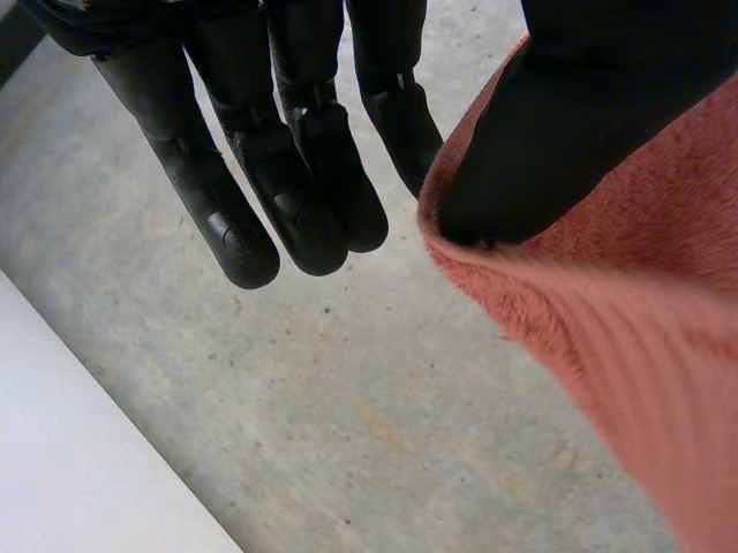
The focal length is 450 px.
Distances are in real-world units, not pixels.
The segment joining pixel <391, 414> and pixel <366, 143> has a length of 33.7cm.
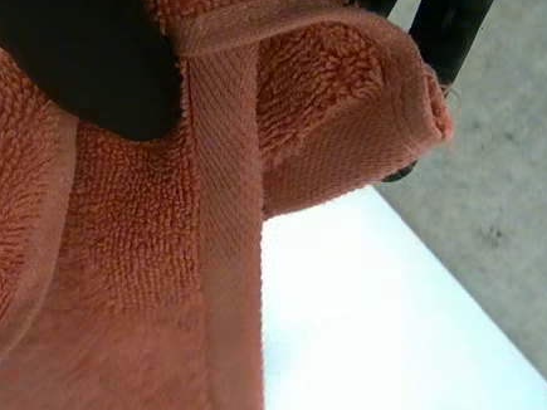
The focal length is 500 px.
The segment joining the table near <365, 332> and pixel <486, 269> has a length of 28.2cm.
